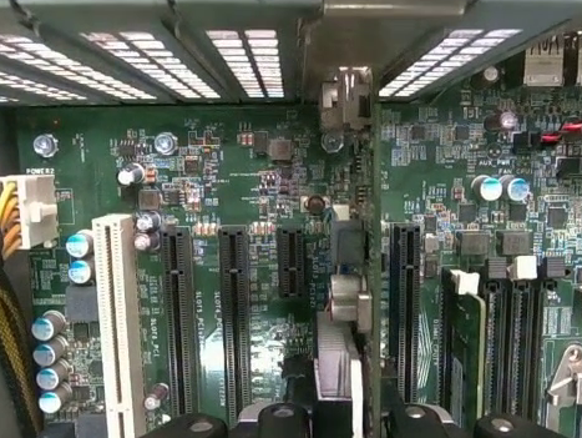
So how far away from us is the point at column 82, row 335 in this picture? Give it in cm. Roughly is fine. 18 cm.
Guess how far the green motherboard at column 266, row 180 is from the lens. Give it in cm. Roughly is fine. 18 cm.
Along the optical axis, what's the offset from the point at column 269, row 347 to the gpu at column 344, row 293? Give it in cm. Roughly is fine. -5 cm.
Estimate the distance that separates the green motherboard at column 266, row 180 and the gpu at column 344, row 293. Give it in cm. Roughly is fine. 6 cm.
